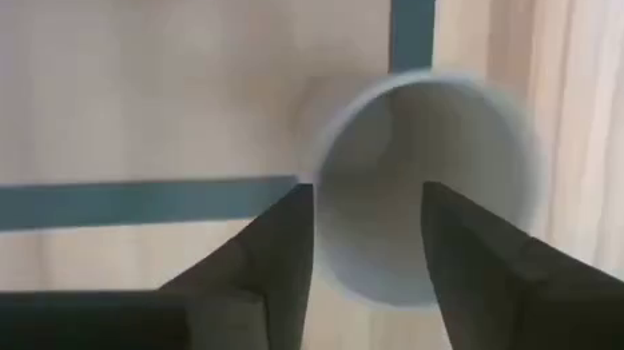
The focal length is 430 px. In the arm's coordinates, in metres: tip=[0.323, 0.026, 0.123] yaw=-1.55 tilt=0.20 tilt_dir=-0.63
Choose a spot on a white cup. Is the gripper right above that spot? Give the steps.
White cup: pixel (412, 128)
Where the gripper would land: (320, 111)
Offset right in the image ~ 0.047 m
Offset up in the image ~ -0.007 m
Image right, in the arm's axes = (cos(yaw), sin(yaw)) = (cos(-1.55), sin(-1.55)) = (0.021, -1.000)
Image up, in the arm's axes = (-sin(yaw), cos(yaw)) = (1.000, 0.021)
Move = offset right * image right + offset up * image up = 0.047 * (0.021, -1.000) + (-0.007) * (1.000, 0.021) = (-0.006, -0.047) m
New position = tip + move = (0.323, 0.026) + (-0.006, -0.047) = (0.317, -0.021) m
Distance to move = sqrt((-0.006)**2 + (-0.047)**2) = 0.047 m
Lined up (within 0.02 m)? 0.047 >= 0.02, so no
